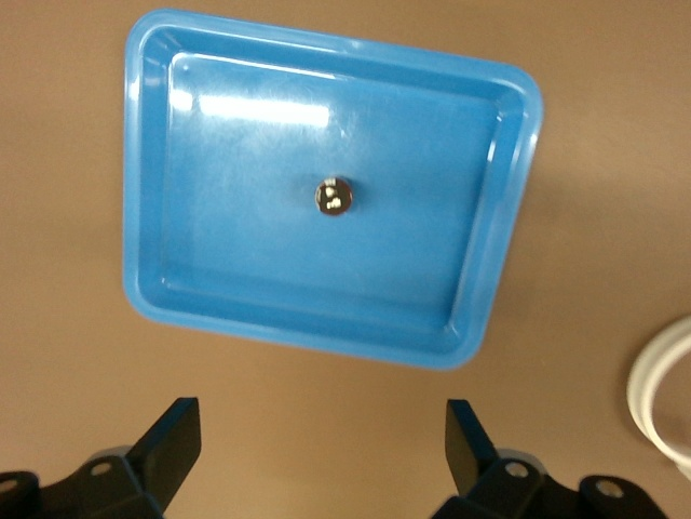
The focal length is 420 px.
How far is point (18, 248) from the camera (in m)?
0.404
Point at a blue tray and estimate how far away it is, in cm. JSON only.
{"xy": [162, 304], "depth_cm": 39.2}
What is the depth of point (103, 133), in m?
0.371
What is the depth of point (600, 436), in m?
0.440
